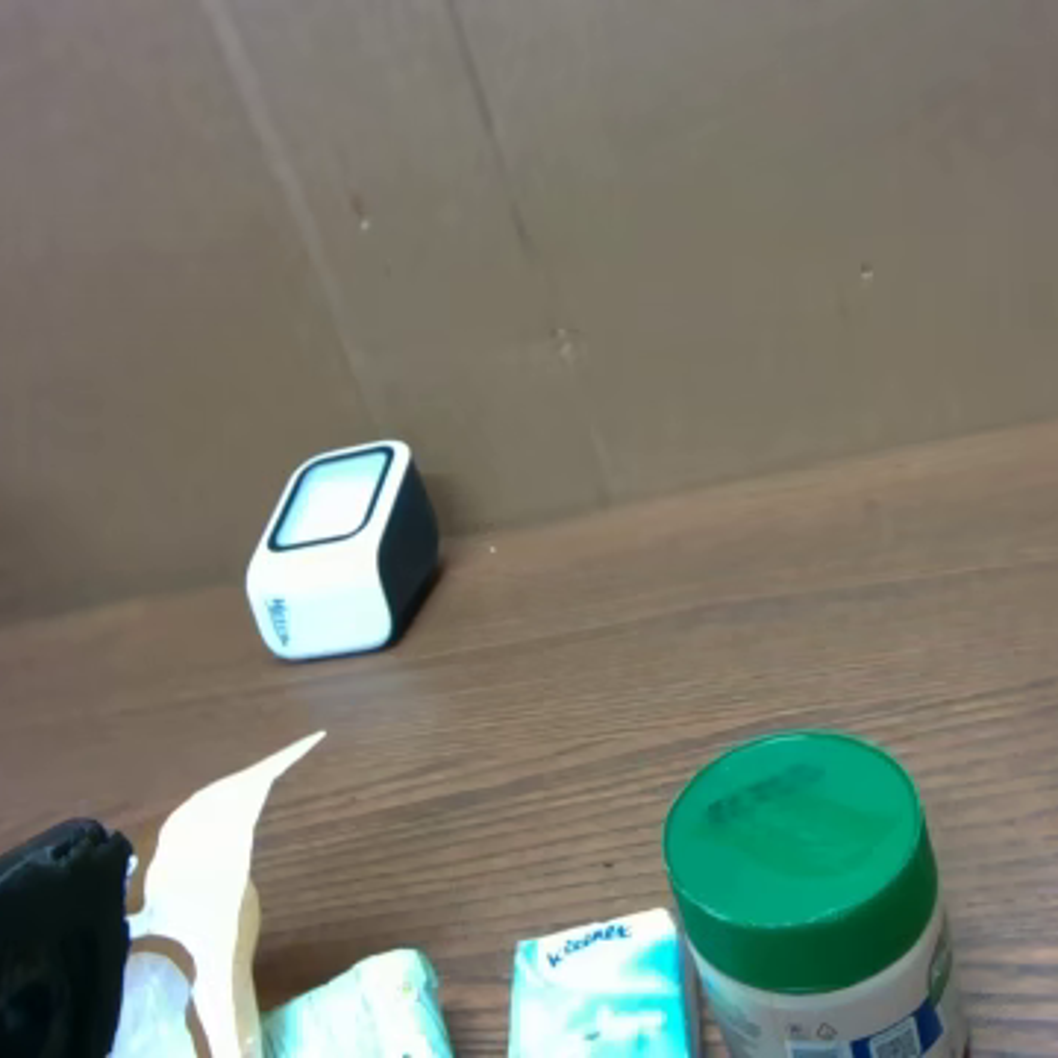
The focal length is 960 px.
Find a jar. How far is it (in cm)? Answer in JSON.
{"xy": [800, 880], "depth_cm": 22.0}
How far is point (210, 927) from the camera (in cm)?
27.8
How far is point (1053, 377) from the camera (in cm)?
57.4
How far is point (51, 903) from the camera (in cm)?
8.2
